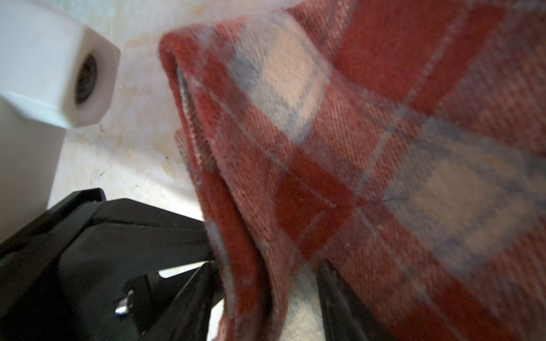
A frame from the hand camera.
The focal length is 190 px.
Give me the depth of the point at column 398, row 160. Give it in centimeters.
Estimated at 8.6 centimeters.
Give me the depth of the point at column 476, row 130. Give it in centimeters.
Estimated at 6.9 centimeters.
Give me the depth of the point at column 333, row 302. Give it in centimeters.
Estimated at 7.5 centimeters.
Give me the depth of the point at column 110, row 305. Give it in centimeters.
Estimated at 7.4 centimeters.
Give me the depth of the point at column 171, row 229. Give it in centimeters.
Estimated at 9.1 centimeters.
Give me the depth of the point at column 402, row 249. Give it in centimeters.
Estimated at 8.2 centimeters.
